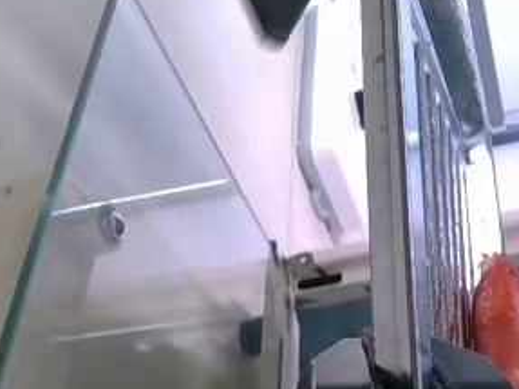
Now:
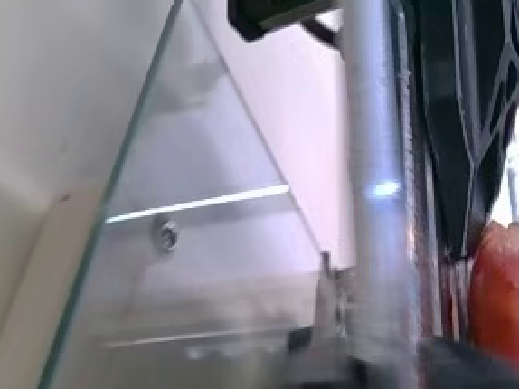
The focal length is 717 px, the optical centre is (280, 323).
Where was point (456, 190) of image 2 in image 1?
moved
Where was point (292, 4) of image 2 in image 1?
moved
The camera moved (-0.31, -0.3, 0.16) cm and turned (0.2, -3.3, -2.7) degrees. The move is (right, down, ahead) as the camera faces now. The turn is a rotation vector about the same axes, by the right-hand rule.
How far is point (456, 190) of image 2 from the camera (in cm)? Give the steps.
Match in image 1: it moved, so can't triangulate
Depth ≈ 10.5 cm
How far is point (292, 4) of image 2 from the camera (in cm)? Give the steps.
Match in image 1: it moved, so can't triangulate
Depth ≈ 18.3 cm
